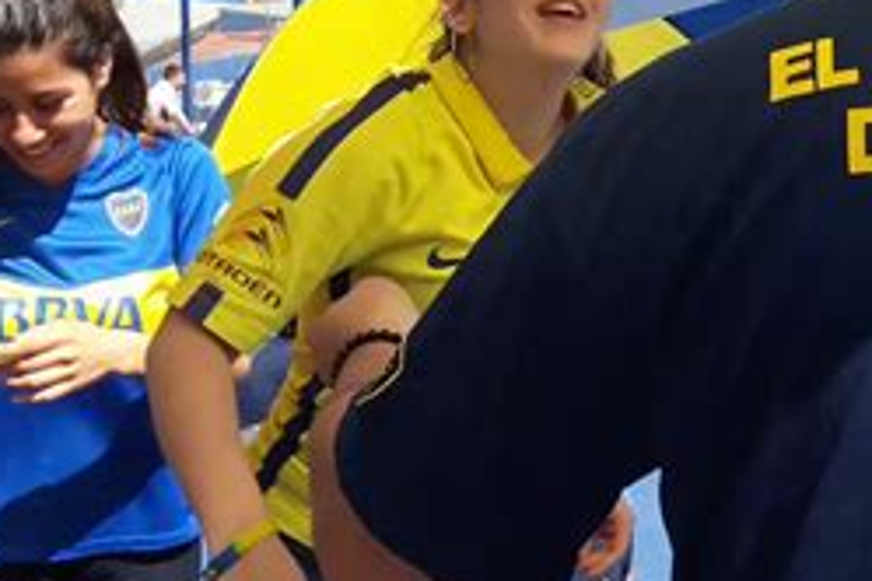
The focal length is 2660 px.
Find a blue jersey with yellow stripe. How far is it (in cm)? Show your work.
Location: (36, 285)
Opposite edges: (36, 561), (110, 127)
Span in pixels = sqrt((110 - 36)^2 + (561 - 127)^2) = 440 px
Physical span: about 49.5 cm
Distance = focal length * physical span / span in pixels = 2660 * 49.5 / 440 = 299.2 cm
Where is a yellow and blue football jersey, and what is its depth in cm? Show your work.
Location: (351, 229)
Opposite edges: (253, 463), (464, 71)
Span in pixels = sqrt((464 - 253)^2 + (463 - 71)^2) = 445 px
Physical span: about 43.6 cm
Distance = focal length * physical span / span in pixels = 2660 * 43.6 / 445 = 260.6 cm
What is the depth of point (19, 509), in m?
2.949
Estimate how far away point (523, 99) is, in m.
2.737
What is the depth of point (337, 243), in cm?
257.3
